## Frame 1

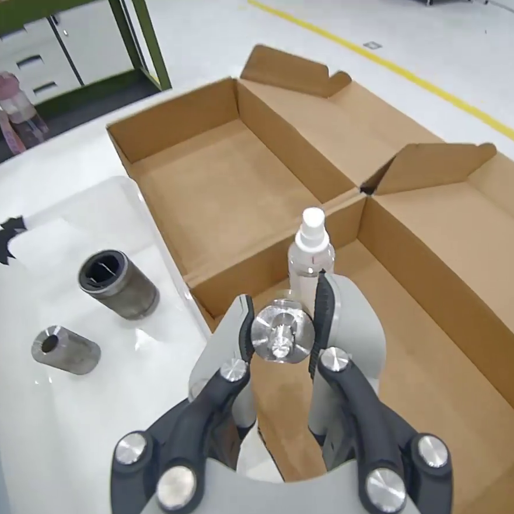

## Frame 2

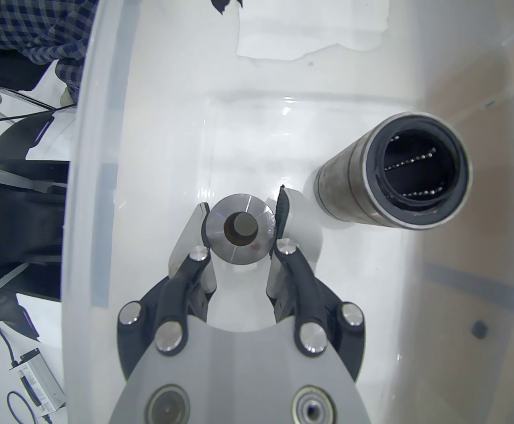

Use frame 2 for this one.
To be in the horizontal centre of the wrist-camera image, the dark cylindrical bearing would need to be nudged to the left.
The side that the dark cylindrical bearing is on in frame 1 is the left.
